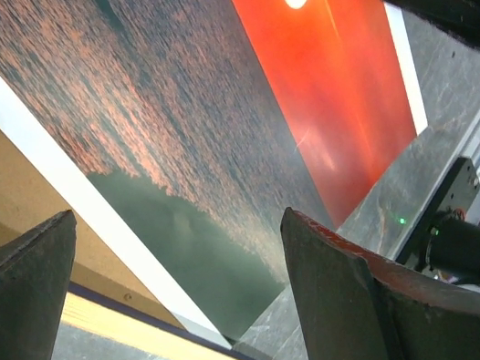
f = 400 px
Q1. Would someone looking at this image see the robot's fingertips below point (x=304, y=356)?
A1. No.

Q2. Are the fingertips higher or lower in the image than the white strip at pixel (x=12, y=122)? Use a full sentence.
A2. The fingertips are lower in the image.

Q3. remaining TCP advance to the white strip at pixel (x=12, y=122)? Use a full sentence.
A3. In the pointing direction, the distance still to close between the jaws and the white strip at pixel (x=12, y=122) is 0.057 m.

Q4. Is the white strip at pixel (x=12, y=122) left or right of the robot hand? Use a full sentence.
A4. In the photo, the white strip at pixel (x=12, y=122) is found to the left of the gripper.

